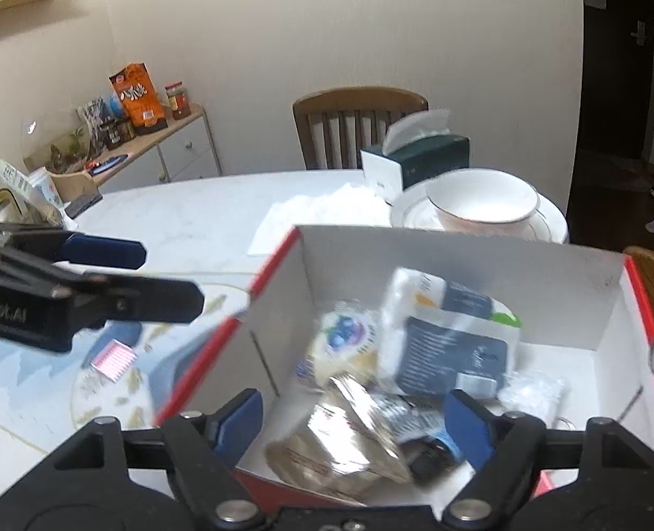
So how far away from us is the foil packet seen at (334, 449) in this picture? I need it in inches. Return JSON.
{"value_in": 8.7}
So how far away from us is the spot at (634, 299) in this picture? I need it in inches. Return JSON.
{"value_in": 8.5}
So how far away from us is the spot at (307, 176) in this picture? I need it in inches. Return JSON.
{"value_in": 27.3}
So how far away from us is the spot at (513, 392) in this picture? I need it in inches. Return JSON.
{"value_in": 10.4}
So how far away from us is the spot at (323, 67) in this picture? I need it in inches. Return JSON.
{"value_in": 46.4}
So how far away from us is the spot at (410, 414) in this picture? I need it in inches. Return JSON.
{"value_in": 10.8}
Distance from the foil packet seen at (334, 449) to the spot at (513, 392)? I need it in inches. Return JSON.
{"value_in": 5.7}
